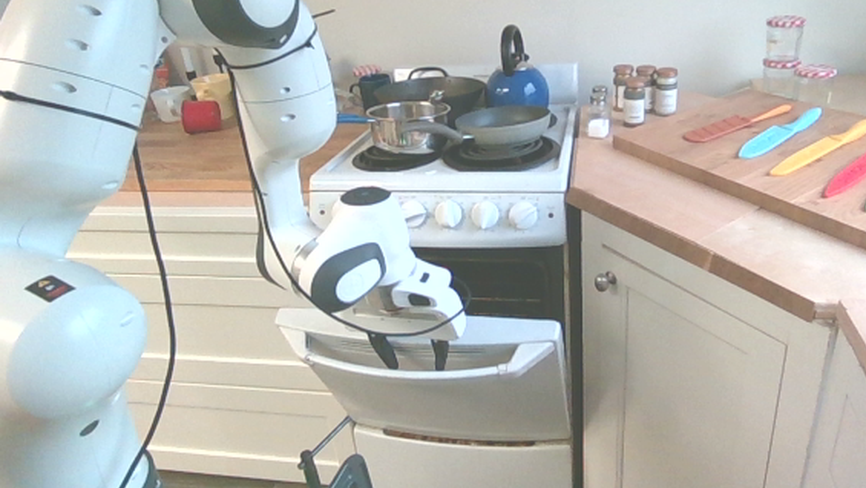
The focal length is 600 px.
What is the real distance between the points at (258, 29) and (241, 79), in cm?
13.2
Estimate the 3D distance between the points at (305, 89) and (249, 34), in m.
0.126
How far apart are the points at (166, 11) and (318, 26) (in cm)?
16.7
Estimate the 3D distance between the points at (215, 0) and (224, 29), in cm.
2.8
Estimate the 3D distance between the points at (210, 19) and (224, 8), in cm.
1.8
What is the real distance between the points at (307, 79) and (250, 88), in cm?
6.1
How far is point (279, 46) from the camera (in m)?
0.595
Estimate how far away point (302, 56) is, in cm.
64.7
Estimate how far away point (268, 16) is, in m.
0.539
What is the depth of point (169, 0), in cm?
52.7
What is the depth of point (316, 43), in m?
0.662
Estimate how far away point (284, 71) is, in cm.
64.0
